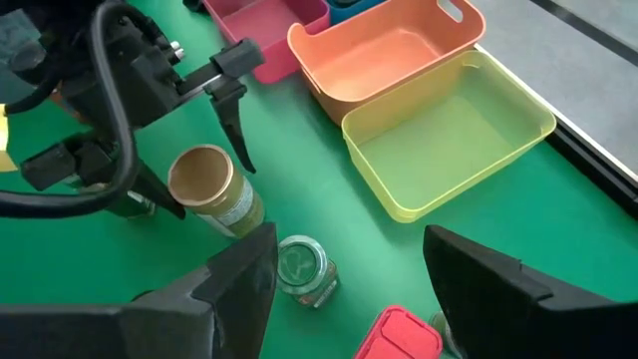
Find which of the silver-lidded jar at column 301, row 264 and point column 187, row 237 lies farther from the camera.
[A] the silver-lidded jar at column 301, row 264
[B] point column 187, row 237
Answer: B
Not the pixel distance, the real one: how far is the pink square box at column 399, row 337 from the silver-lidded jar at column 301, row 264?
[A] 4 cm
[B] 9 cm
Answer: B
Quick one: depth of the pink square box at column 399, row 337?
[A] 24 cm
[B] 12 cm
Answer: A
Point column 472, row 308 or point column 331, row 158, which one's closer?
[A] point column 472, row 308
[B] point column 331, row 158
Answer: A
